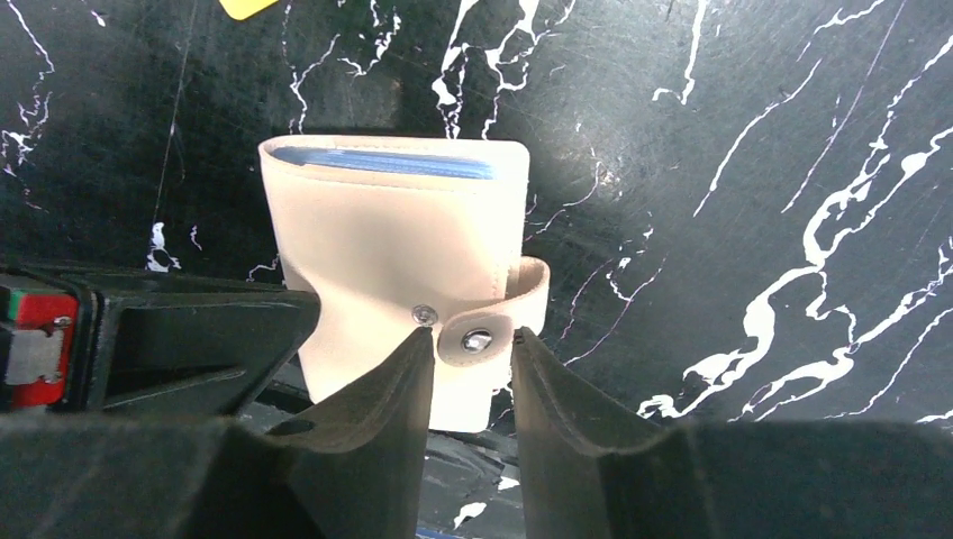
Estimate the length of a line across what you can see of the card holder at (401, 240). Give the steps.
True size ≈ 8.9 cm
Edge pixels: (286, 281), (548, 287)
Size in the image = sqrt((548 - 286)^2 + (287 - 281)^2) = 262 px
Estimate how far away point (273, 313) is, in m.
0.145
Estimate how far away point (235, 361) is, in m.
0.138
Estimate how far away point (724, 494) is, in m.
0.031
